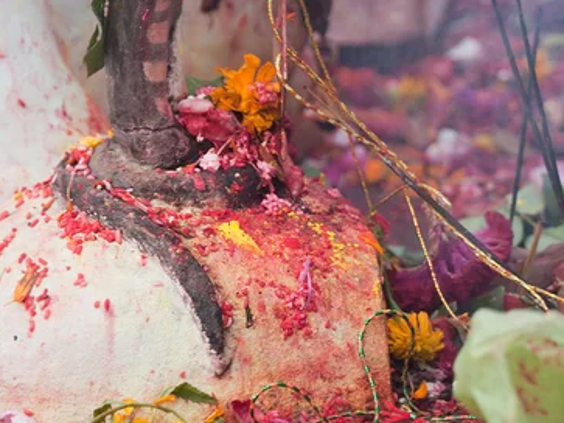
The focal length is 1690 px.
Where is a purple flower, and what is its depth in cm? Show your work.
Pixel: (452, 268)
Opposite edges: (396, 302), (511, 232)
Apparent size = √((511 − 396)² + (302 − 232)²) = 135 px
True size ≈ 8.3 cm
Distance = focal length × true size / apparent size = 1690 × 8.3 / 135 = 103.9 cm
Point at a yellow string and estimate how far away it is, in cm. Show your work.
Pixel: (376, 145)
Opposite edges: (268, 2), (544, 310)
Apparent size = √((544 − 268)² + (310 − 2)²) = 414 px
True size ≈ 25.3 cm
Distance = focal length × true size / apparent size = 1690 × 25.3 / 414 = 103.3 cm
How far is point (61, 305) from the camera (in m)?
0.938
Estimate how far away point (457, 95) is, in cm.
142.3
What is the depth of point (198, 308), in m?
0.928
